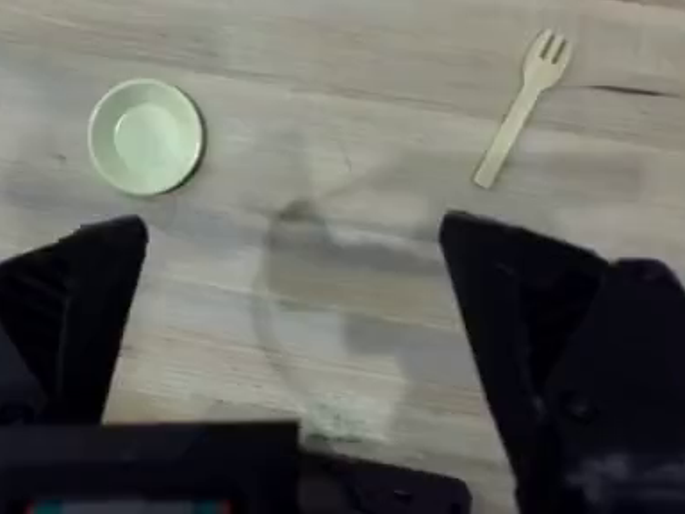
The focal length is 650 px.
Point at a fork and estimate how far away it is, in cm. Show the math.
Pixel: (552, 50)
Endpoints: (483, 185), (559, 34)
Apparent size = √((559 - 483)² + (185 - 34)²) = 169 px
True size ≈ 11.2 cm
Distance = focal length × true size / apparent size = 650 × 11.2 / 169 = 43.1 cm
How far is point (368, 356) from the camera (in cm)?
44.3
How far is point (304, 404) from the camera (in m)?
0.446
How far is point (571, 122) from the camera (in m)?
0.432
